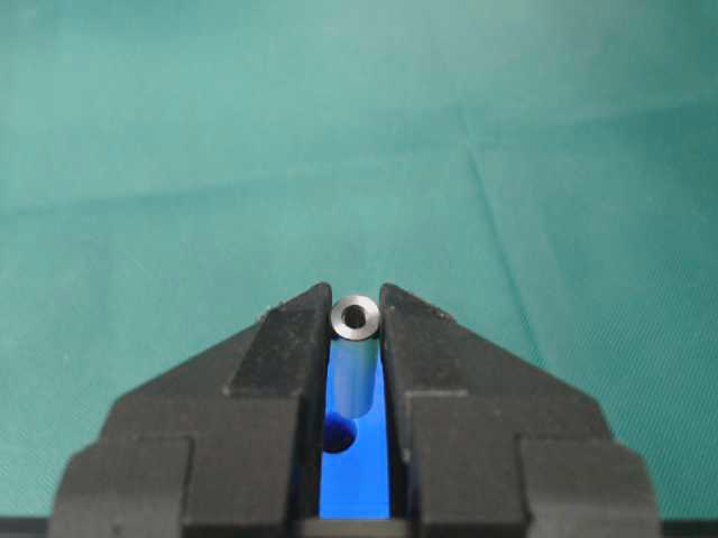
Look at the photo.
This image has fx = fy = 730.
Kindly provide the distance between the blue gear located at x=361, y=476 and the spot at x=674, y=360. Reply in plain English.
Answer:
As the crow flies, the blue gear located at x=361, y=476 to the spot at x=674, y=360 is 13.9 centimetres.
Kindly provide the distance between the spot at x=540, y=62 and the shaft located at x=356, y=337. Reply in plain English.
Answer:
As the crow flies, the spot at x=540, y=62 to the shaft located at x=356, y=337 is 28.2 centimetres.
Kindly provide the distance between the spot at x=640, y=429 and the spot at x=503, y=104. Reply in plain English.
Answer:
As the crow flies, the spot at x=640, y=429 to the spot at x=503, y=104 is 17.2 centimetres.
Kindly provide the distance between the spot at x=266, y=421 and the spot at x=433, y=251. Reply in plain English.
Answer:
As the crow flies, the spot at x=266, y=421 to the spot at x=433, y=251 is 22.9 centimetres.
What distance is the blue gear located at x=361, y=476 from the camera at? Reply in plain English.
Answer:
From the lens, the blue gear located at x=361, y=476 is about 21.4 centimetres away.
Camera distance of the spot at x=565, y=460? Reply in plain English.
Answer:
The image puts the spot at x=565, y=460 at a depth of 8.2 centimetres.
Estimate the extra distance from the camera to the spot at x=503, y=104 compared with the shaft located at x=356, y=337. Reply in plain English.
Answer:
Relative to the camera, the spot at x=503, y=104 is deeper than the shaft located at x=356, y=337 by 22.0 centimetres.
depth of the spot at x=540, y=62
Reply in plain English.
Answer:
The depth of the spot at x=540, y=62 is 37.4 centimetres.
